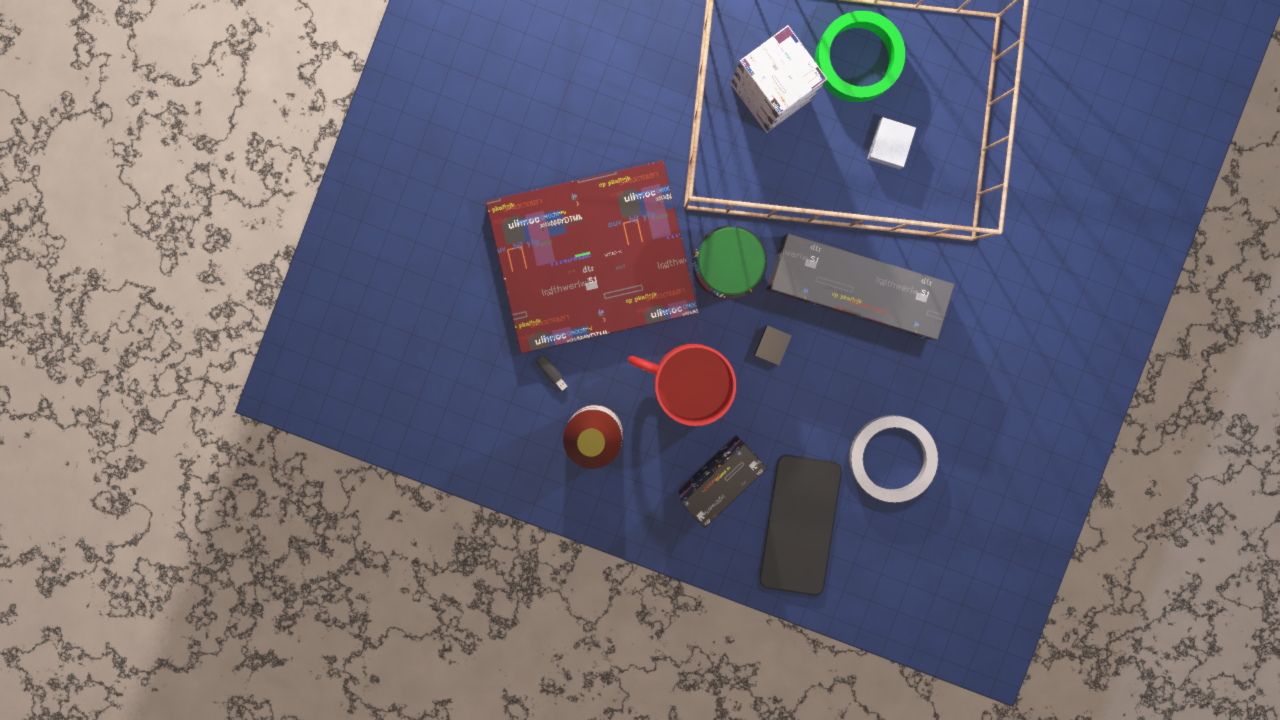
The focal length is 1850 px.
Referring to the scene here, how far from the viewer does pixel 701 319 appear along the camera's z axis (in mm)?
2212

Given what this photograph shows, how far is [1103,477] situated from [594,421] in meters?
1.077

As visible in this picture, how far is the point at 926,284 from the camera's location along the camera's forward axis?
213.2 centimetres

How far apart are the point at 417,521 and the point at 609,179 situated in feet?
2.761

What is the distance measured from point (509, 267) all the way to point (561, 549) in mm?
751

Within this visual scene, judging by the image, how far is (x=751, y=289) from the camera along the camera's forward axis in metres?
2.113

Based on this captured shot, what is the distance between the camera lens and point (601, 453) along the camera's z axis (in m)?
2.057

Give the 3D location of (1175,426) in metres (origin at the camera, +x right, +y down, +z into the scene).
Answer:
(0.815, 0.101, 2.821)

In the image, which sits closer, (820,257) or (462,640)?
(820,257)

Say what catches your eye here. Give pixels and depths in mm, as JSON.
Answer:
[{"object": "bottle", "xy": [593, 437], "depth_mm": 2029}]

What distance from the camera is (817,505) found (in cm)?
220.8

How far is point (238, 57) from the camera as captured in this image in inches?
110.55

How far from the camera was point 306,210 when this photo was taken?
281.3cm

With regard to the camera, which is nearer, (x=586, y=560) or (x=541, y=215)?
(x=541, y=215)

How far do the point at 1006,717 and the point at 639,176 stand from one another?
1.145 m

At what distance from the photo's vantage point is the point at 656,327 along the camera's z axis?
7.257ft

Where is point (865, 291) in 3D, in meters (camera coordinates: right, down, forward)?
(0.259, -0.079, 2.133)
